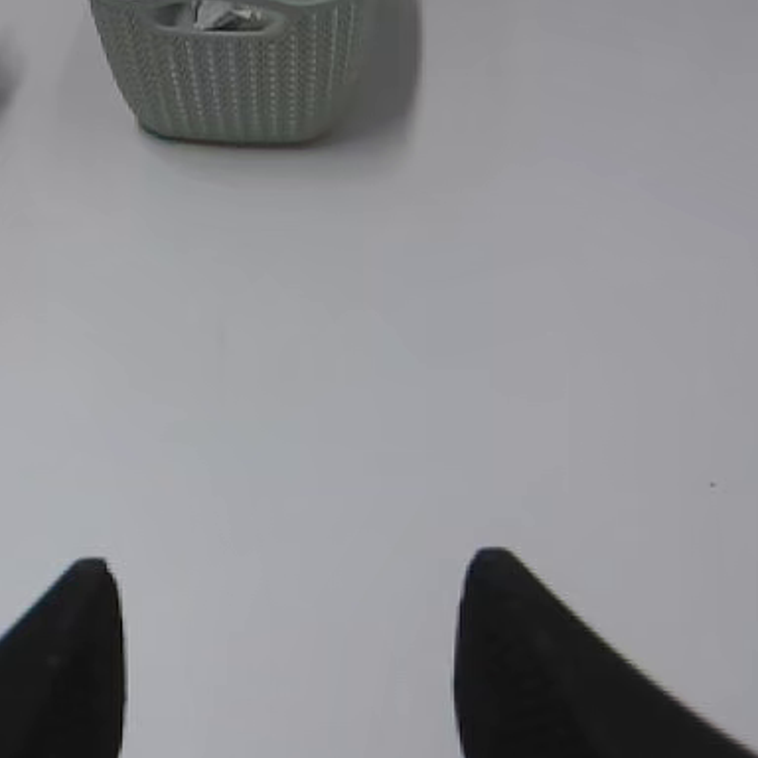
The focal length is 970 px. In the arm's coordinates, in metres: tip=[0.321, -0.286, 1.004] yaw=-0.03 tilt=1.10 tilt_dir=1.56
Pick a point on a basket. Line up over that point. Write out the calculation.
Basket: pixel (241, 87)
Where the gripper would land: below the picture
Error right in the picture ≈ -0.026 m
Error up in the picture ≈ 0.388 m
Picture right, in the arm's axes = (cos(yaw), sin(yaw)) = (cos(-0.03), sin(-0.03)) = (1.000, -0.030)
Picture up, in the arm's axes = (-sin(yaw), cos(yaw)) = (0.030, 1.000)
Move = error right × picture right + error up × picture up = -0.026 × (1.000, -0.030) + 0.388 × (0.030, 1.000) = (-0.014, 0.389) m
Target = tip + move = (0.321, -0.286) + (-0.014, 0.389) = (0.307, 0.103) m
Length of the move = √((-0.014)² + 0.389²) = 0.389 m
Already lined up (within 0.02 m)? 0.389 ≥ 0.02, so no
